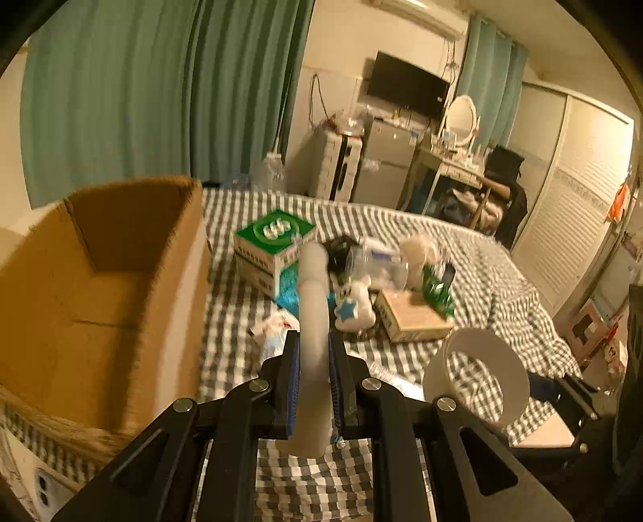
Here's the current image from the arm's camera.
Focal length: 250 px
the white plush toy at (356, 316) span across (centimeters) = 4.3
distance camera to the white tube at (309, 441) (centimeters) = 9.3
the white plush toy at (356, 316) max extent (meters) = 0.068
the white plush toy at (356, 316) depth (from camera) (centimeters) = 28.4
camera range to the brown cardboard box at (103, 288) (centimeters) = 27.3
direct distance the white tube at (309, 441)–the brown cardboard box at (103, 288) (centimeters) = 36.2
